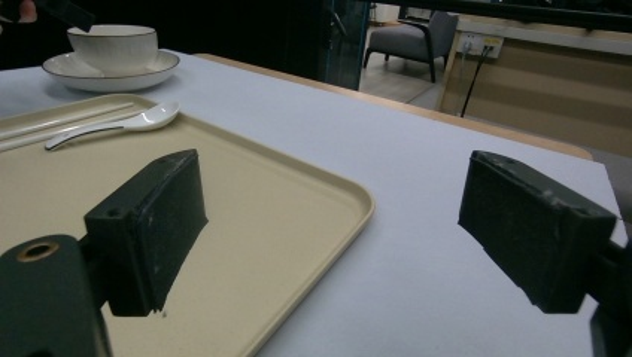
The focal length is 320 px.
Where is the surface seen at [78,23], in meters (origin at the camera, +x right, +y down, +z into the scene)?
(-0.248, -0.165, 0.337)

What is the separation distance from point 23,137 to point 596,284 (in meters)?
0.443

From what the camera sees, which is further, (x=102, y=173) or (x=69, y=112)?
(x=69, y=112)

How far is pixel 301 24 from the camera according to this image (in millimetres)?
1465

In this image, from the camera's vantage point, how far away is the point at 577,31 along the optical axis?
1.190 meters

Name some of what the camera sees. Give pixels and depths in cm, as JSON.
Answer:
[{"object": "tray", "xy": [224, 194], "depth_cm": 26.8}, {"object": "bowl", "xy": [112, 46], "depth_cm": 43.8}]

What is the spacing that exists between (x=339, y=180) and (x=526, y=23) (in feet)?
4.603

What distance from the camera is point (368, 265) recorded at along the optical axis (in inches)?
8.45

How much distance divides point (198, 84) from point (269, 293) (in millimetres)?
430

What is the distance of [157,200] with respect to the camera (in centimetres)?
7.2

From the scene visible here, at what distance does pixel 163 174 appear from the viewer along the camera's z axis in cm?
8.0

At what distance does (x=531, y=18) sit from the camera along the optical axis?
3.695 ft

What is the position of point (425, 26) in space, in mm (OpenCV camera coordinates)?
(1020, -1412, 2958)

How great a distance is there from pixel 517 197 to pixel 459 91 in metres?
1.560

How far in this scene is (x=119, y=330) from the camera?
16.5 centimetres

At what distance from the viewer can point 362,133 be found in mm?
396

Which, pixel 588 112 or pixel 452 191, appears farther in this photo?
pixel 588 112

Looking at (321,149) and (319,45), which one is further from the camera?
(319,45)
